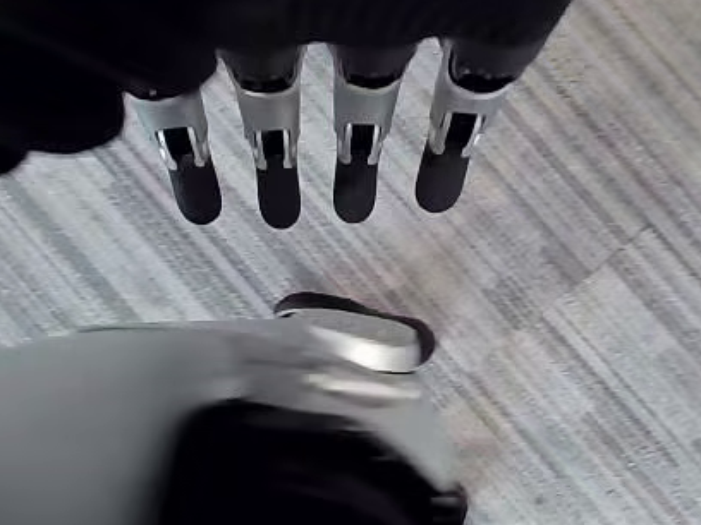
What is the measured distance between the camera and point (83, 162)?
0.584 m

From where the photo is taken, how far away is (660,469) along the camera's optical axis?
567mm

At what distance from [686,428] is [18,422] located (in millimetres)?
645

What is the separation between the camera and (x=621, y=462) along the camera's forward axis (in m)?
0.567

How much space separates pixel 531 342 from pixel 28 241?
1.826 feet

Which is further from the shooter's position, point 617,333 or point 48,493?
point 617,333

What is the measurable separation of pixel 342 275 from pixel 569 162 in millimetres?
248

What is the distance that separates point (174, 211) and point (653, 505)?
0.586m

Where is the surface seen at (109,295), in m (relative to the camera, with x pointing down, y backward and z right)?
(0.036, -0.580, -0.268)

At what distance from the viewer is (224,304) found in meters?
0.571

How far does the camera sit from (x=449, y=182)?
0.177 metres

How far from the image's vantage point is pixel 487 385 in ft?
1.875

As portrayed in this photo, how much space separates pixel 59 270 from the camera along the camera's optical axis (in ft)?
1.915

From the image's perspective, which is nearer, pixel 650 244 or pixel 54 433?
pixel 54 433

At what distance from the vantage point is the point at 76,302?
22.94 inches

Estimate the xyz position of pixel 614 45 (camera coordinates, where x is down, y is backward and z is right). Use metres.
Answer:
(-0.206, -0.585, 0.251)

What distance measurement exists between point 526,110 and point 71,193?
482 millimetres

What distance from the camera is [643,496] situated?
0.566m

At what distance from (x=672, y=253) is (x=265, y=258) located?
405 millimetres

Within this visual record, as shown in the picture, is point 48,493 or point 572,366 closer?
point 48,493

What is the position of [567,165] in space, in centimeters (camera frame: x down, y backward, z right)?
(-9.3, -57.9, 21.2)
